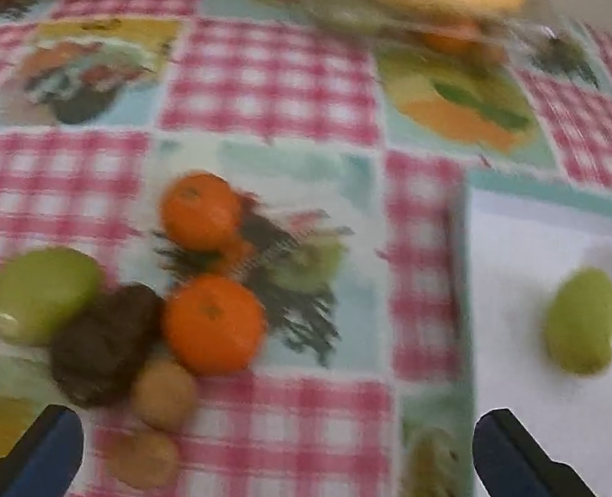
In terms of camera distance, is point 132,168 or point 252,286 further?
point 132,168

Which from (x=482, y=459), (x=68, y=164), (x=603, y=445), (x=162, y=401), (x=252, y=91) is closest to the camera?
(x=482, y=459)

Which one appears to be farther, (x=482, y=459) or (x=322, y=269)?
(x=322, y=269)

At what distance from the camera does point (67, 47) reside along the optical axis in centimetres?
27.4

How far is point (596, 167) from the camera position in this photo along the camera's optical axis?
10.64 inches

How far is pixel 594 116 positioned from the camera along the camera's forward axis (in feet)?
1.012

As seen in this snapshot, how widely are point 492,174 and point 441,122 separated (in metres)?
0.066

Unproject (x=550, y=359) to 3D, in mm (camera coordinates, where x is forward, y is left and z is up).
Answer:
(202, -119, -52)

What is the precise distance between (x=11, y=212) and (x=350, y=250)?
0.176 m

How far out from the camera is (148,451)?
150 millimetres

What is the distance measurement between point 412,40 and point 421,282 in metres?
0.190

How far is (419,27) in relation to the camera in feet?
0.888

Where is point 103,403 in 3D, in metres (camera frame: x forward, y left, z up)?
(0.155, 0.074, -0.057)

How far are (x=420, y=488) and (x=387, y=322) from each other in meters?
0.074

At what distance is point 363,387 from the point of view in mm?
190

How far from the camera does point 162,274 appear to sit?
0.675 ft

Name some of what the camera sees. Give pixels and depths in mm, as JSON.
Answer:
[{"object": "loose brown fruit", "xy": [106, 345], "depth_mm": 158}, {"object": "oranges", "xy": [214, 335], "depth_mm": 165}]

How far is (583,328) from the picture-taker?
17.7cm
